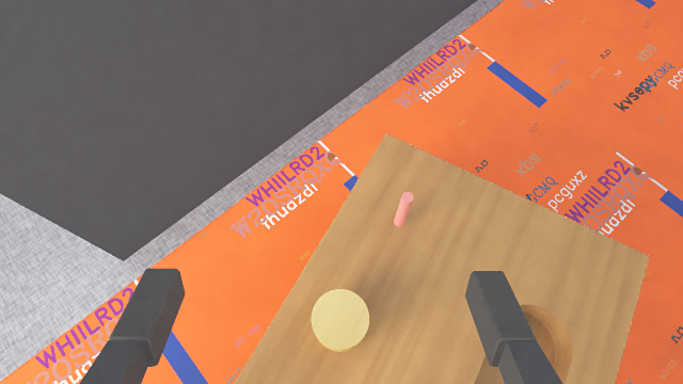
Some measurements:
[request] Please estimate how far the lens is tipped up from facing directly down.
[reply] 24 degrees.
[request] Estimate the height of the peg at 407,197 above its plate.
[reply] 0.03 m.
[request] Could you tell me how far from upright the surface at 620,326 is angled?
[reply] 90 degrees.
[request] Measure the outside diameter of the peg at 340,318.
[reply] 0.02 m.
